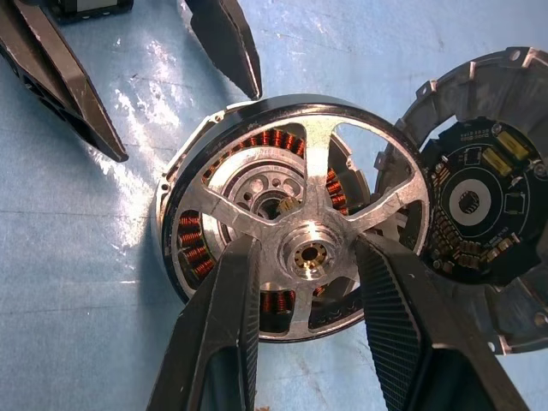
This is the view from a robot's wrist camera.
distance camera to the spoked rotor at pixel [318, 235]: 9.4 centimetres
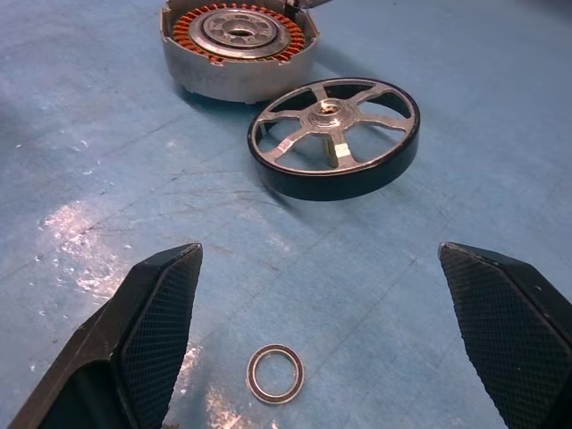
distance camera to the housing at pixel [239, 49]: 19.7 centimetres
